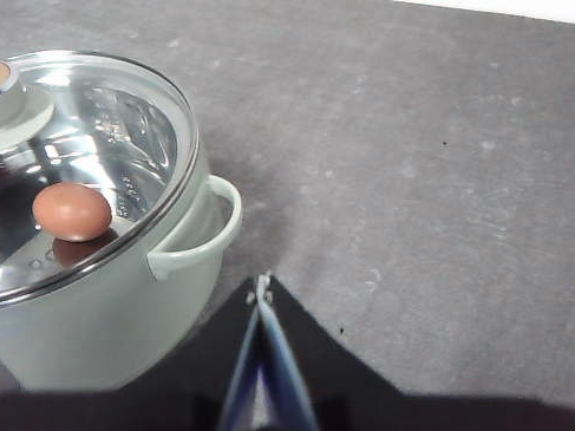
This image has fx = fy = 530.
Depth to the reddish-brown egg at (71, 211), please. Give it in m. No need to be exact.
Approx. 0.35 metres
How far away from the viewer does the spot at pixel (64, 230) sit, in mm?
Approx. 353 millimetres
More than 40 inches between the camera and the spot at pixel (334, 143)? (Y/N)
N
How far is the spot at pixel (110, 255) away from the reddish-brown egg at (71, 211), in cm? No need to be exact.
Approx. 9 centimetres
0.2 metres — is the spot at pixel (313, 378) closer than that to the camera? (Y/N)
Y
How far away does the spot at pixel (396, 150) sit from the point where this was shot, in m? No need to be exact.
Approx. 0.52 metres
